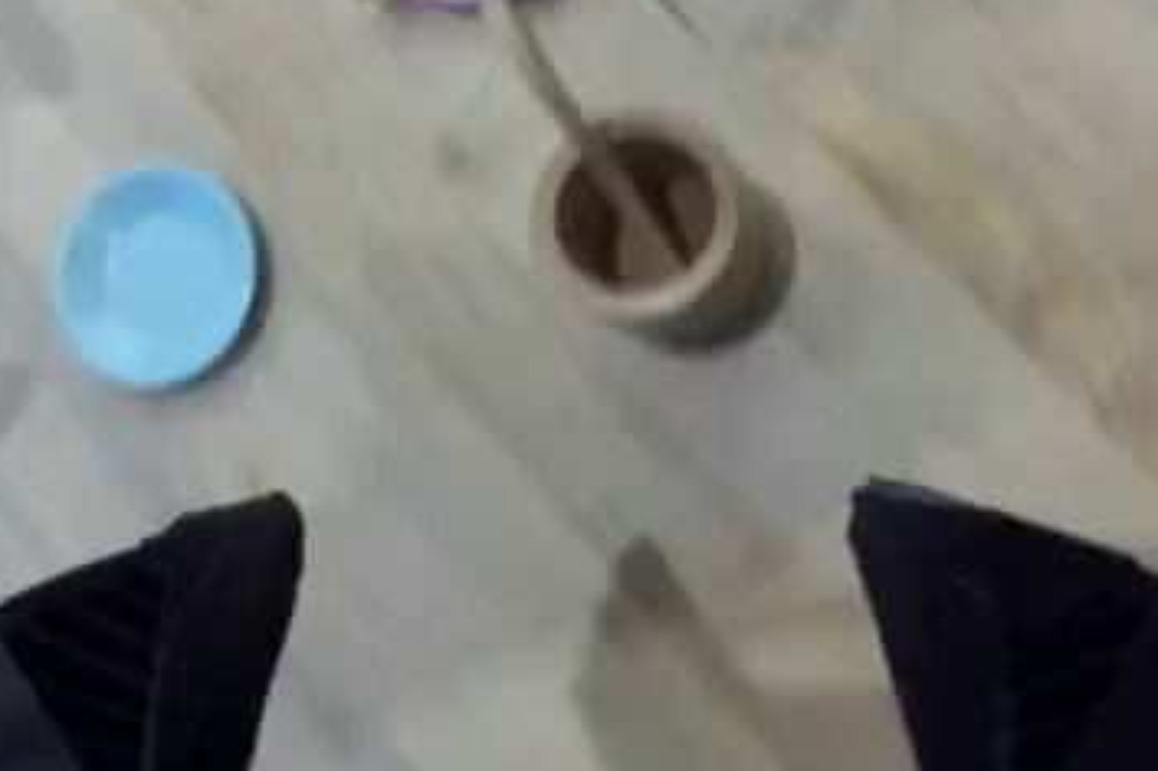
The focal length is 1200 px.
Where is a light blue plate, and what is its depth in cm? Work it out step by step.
Location: (155, 250)
Edge pixels: (157, 165), (157, 388)
Size in the image = 388 - 165 = 223 px
Actual size ≈ 7.7 cm
Depth = focal length × actual size / size in the image = 1200 × 7.7 / 223 = 41.4 cm
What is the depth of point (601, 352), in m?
0.379
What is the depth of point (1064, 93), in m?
0.344
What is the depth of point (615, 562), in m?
0.376
